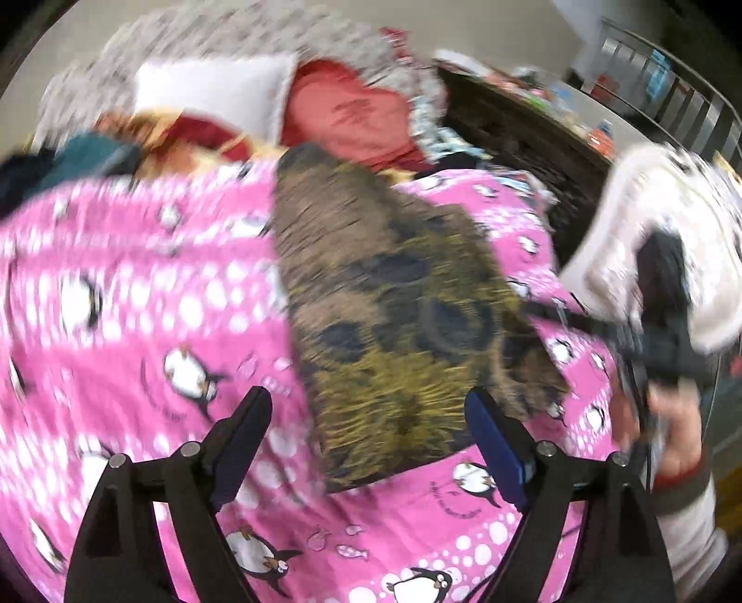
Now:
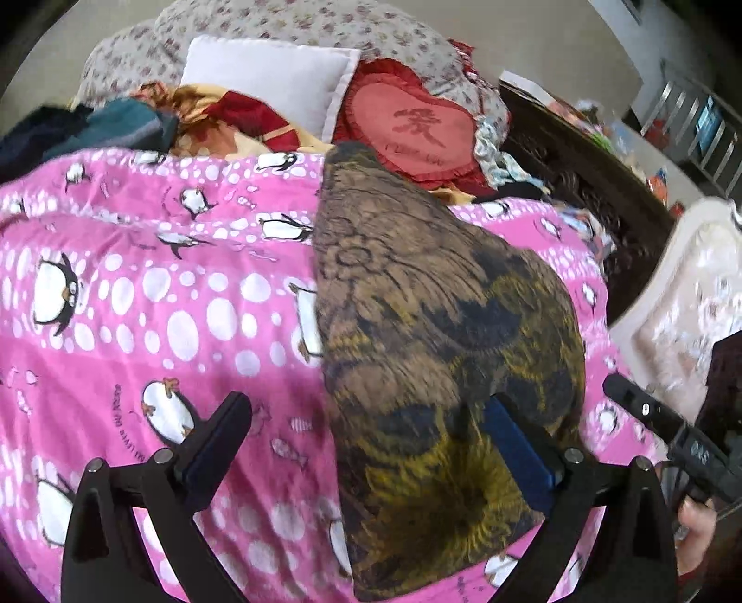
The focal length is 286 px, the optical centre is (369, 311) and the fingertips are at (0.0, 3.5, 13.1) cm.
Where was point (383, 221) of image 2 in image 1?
[326, 207]
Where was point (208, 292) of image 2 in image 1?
[205, 278]
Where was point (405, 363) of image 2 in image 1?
[346, 302]
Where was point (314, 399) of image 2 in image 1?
[290, 341]
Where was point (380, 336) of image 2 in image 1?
[327, 289]
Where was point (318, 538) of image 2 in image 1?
[308, 451]
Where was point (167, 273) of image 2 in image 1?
[172, 270]
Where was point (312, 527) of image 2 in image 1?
[302, 443]
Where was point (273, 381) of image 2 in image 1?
[259, 333]
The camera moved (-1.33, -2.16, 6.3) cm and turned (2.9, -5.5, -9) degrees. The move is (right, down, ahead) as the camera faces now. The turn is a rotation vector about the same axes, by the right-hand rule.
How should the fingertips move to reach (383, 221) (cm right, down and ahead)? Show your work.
In image 1: (326, 207)
Lens distortion: too large to triangulate
Estimated depth: about 15.0 cm
Right of the camera: about 0.8 cm
Down from the camera: about -4.9 cm
Offset = (right, down, depth) - fingertips = (0.8, -4.9, 15.0) - (0.0, 3.5, 13.1) = (0.8, -8.4, 1.9) cm
Would the fingertips close on that exact spot? no
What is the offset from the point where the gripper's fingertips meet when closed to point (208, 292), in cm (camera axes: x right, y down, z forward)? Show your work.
In image 1: (205, 278)
Lens distortion: too large to triangulate
Estimated depth: about 13.6 cm
Right of the camera: about -8.6 cm
Down from the camera: about -1.0 cm
Offset = (right, down, depth) - fingertips = (-8.6, -1.0, 13.6) - (0.0, 3.5, 13.1) = (-8.6, -4.5, 0.5) cm
Would the fingertips close on that exact spot? no
